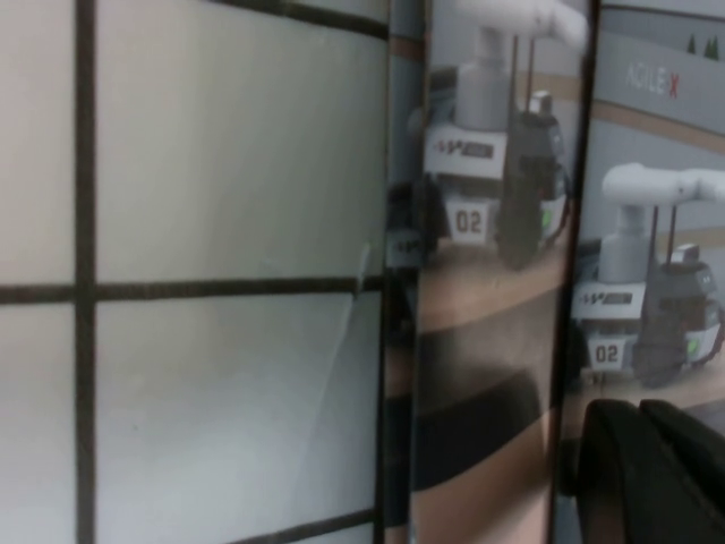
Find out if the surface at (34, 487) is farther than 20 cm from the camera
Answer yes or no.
no

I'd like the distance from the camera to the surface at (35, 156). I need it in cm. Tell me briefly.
Somewhere near 11 cm.

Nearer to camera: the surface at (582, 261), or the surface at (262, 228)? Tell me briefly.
The surface at (582, 261), it seems.

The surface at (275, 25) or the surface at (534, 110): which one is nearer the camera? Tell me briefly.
The surface at (534, 110), I think.

